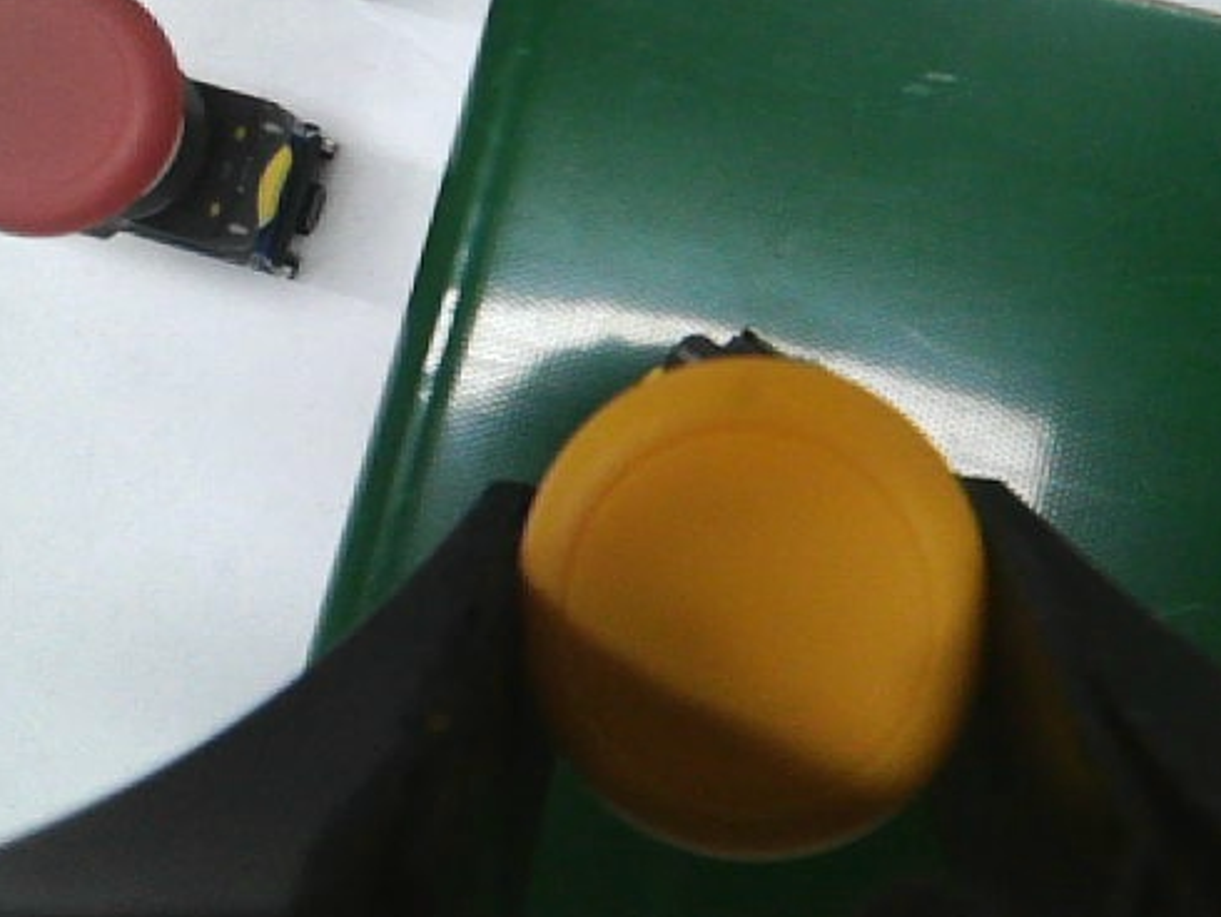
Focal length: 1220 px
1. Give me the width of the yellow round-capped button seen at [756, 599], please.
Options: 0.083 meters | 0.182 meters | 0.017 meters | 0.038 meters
0.038 meters
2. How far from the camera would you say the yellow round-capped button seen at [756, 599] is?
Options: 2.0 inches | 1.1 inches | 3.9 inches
3.9 inches
